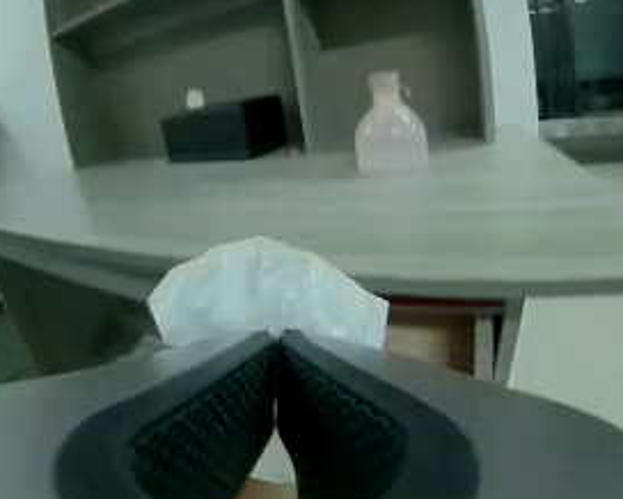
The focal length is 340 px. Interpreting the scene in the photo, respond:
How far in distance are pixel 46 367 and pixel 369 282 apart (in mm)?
865

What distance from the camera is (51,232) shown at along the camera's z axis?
31.7 centimetres

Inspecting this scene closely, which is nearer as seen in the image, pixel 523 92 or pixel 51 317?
pixel 523 92

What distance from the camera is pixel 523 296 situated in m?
0.168

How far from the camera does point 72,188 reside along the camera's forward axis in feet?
1.697

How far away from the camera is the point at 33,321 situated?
2.154 ft

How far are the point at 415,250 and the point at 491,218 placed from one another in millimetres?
68

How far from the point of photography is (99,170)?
2.161 ft

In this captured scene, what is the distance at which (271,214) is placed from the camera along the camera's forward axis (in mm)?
298

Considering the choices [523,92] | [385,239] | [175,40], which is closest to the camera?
[385,239]

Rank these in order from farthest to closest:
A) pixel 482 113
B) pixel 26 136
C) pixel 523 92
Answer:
pixel 26 136 → pixel 523 92 → pixel 482 113

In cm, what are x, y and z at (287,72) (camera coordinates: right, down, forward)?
(-4.1, -32.2, 57.2)

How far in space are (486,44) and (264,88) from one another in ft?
1.317

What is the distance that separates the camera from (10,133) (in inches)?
39.34

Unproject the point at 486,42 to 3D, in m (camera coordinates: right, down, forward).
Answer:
(0.226, -0.246, 0.358)

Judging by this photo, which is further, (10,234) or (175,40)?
(175,40)

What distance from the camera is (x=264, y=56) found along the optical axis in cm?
57.1

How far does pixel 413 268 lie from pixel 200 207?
23.5cm

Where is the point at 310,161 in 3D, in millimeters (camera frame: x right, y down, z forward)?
(-1, -119, 459)

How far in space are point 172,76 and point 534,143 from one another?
2.278 ft

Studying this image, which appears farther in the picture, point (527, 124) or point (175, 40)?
point (175, 40)

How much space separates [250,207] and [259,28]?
1.413 ft

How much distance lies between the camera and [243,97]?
0.625 m
